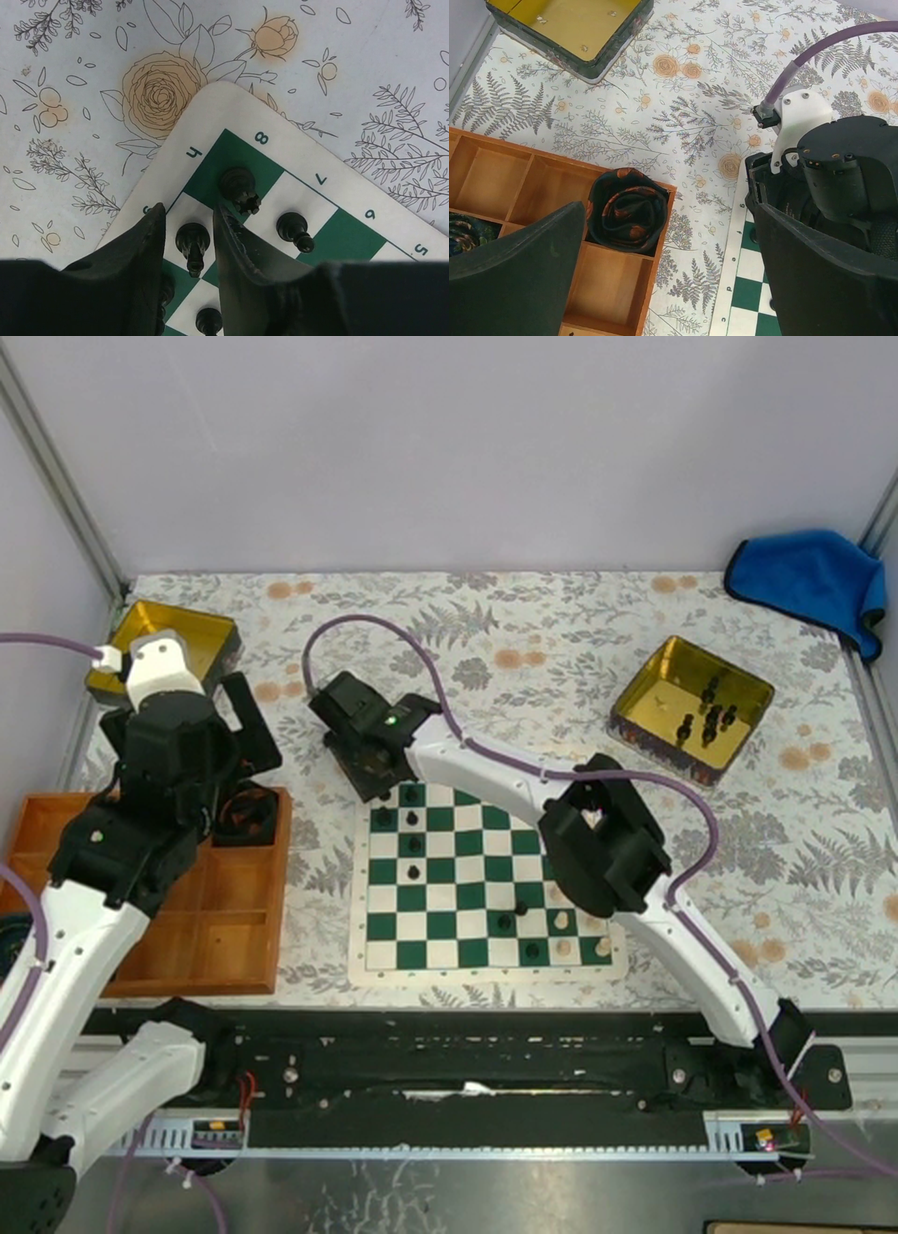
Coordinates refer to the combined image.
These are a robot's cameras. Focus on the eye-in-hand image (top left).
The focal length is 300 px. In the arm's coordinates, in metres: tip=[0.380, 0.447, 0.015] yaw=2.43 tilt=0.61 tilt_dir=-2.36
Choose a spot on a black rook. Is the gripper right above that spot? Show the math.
Black rook: pixel (239, 189)
Going straight down, the gripper lands at: (189, 205)
Error right in the picture ≈ 0.023 m
Error up in the picture ≈ 0.010 m
Picture right, in the arm's axes = (cos(yaw), sin(yaw)) = (cos(2.43), sin(2.43)) = (-0.757, 0.653)
Picture up, in the arm's axes = (-sin(yaw), cos(yaw)) = (-0.653, -0.757)
Move = error right × picture right + error up × picture up = 0.023 × (-0.757, 0.653) + 0.010 × (-0.653, -0.757) = (-0.024, 0.007) m
Goal = tip + move = (0.380, 0.447) + (-0.024, 0.007) = (0.356, 0.454) m
Length of the move = √((-0.024)² + 0.007²) = 0.025 m
Lined up (within 0.02 m)? 0.025 ≥ 0.02, so no
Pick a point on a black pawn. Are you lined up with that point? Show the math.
Black pawn: pixel (193, 243)
Going straight down, the gripper lands at: (189, 205)
Error right in the picture ≈ 0.001 m
Error up in the picture ≈ -0.018 m
Picture right, in the arm's axes = (cos(yaw), sin(yaw)) = (cos(2.43), sin(2.43)) = (-0.757, 0.653)
Picture up, in the arm's axes = (-sin(yaw), cos(yaw)) = (-0.653, -0.757)
Move = error right × picture right + error up × picture up = 0.001 × (-0.757, 0.653) + (-0.018) × (-0.653, -0.757) = (0.011, 0.014) m
Goal = tip + move = (0.380, 0.447) + (0.011, 0.014) = (0.391, 0.461) m
Length of the move = √(0.011² + 0.014²) = 0.018 m
Lined up (within 0.02 m)? 0.018 < 0.02, so yes
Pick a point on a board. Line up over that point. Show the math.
Board: pixel (216, 105)
Going straight down, the gripper lands at: (189, 205)
Error right in the picture ≈ 0.013 m
Error up in the picture ≈ 0.049 m
Picture right, in the arm's axes = (cos(yaw), sin(yaw)) = (cos(2.43), sin(2.43)) = (-0.757, 0.653)
Picture up, in the arm's axes = (-sin(yaw), cos(yaw)) = (-0.653, -0.757)
Move = error right × picture right + error up × picture up = 0.013 × (-0.757, 0.653) + 0.049 × (-0.653, -0.757) = (-0.042, -0.029) m
Goal = tip + move = (0.380, 0.447) + (-0.042, -0.029) = (0.338, 0.418) m
Length of the move = √((-0.042)² + (-0.029)²) = 0.051 m
Already lined up (within 0.02 m)? 0.051 ≥ 0.02, so no
